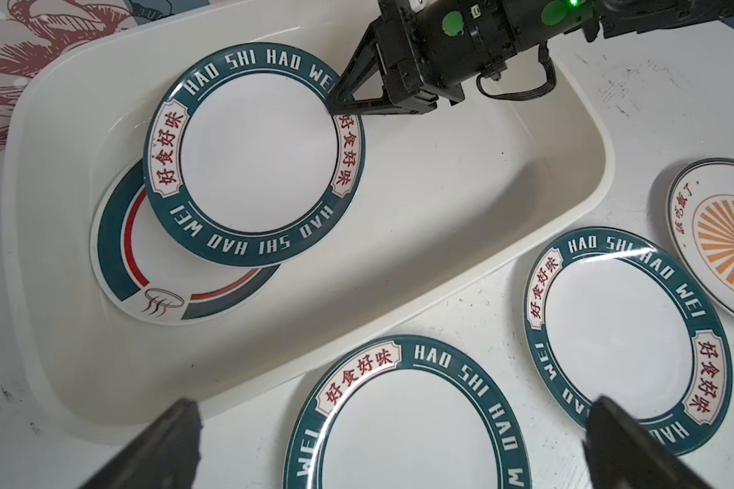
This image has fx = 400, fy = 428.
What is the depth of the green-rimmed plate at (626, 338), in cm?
33.3
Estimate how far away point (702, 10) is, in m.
0.21
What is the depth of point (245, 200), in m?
0.34
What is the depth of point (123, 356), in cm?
31.7
